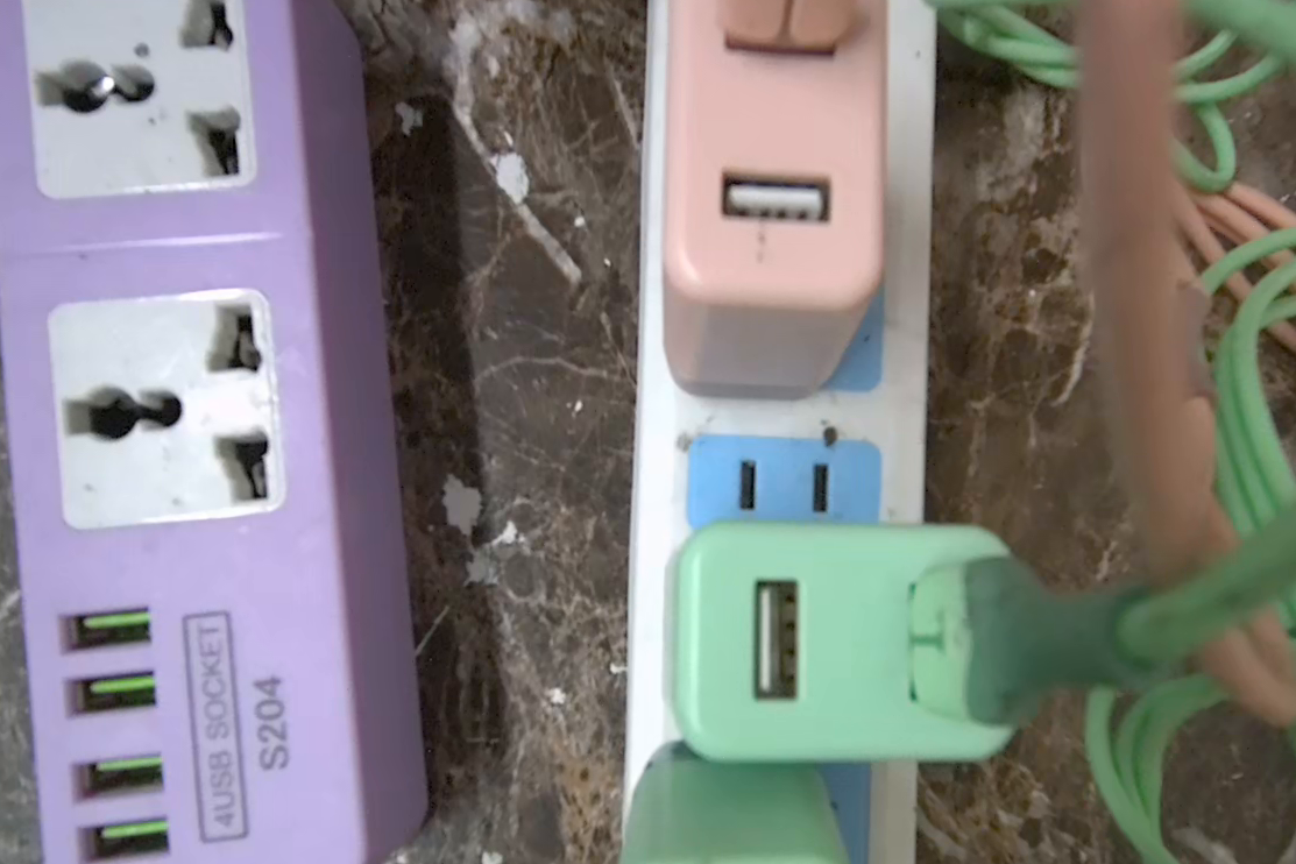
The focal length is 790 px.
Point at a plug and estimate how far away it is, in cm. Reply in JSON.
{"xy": [774, 171], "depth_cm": 8.9}
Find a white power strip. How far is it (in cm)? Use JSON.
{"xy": [868, 415], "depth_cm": 13.6}
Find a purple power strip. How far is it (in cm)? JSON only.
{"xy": [231, 778], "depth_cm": 12.4}
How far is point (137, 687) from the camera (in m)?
0.127
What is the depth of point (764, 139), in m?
0.089
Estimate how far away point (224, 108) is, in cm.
12.7
